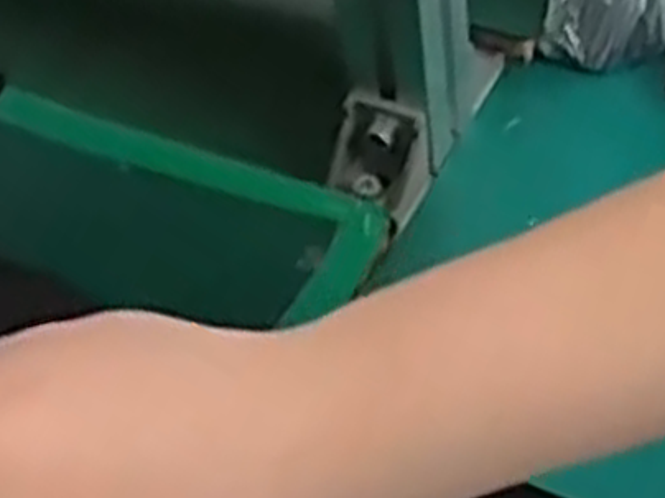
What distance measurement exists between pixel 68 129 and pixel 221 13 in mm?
86

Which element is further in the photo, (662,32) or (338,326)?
(662,32)

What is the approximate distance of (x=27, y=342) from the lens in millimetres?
294

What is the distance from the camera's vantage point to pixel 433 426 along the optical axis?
277 mm

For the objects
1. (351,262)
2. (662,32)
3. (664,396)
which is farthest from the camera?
(662,32)

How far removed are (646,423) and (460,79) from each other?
29.0 centimetres

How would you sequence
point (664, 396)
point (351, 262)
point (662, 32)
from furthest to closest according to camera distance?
point (662, 32) → point (351, 262) → point (664, 396)

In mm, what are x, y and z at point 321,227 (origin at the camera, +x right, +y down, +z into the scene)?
(-4, -9, 530)

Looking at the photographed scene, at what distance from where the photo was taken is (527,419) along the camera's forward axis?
0.28 meters

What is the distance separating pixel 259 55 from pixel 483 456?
1.184ft

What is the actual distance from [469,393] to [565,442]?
2.4 centimetres

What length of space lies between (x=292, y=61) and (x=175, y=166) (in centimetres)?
8.0

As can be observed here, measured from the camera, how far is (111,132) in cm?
57.4

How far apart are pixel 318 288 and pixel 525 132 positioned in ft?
0.41

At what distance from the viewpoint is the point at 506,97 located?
1.910 ft

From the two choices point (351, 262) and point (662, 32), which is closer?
point (351, 262)

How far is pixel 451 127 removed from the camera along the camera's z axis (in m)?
0.57

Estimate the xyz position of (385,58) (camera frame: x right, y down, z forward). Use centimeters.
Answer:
(2.2, -7.8, 52.3)

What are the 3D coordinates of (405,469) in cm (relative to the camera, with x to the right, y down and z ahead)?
(1.6, 4.6, 27.5)

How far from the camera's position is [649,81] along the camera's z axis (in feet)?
1.84

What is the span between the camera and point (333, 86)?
1.936 feet

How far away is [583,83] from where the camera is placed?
1.856ft
